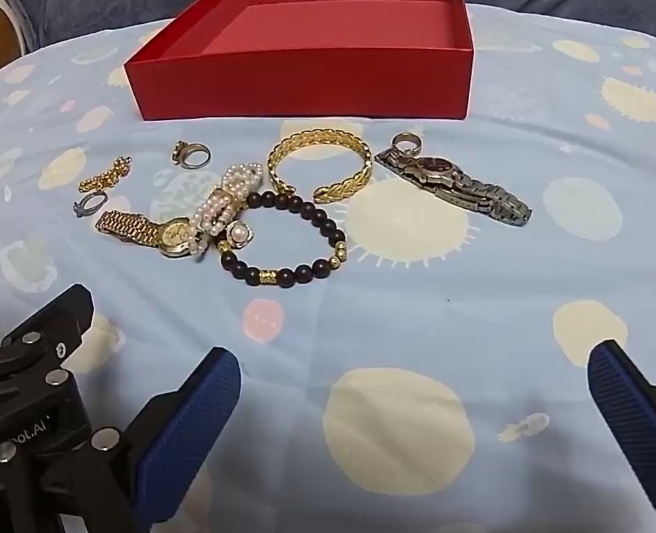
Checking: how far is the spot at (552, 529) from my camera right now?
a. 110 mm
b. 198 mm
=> a
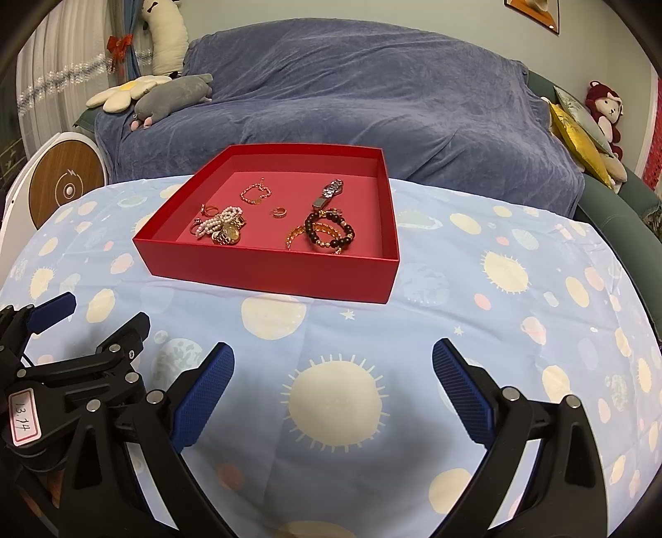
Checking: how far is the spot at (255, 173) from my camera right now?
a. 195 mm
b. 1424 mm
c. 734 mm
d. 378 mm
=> d
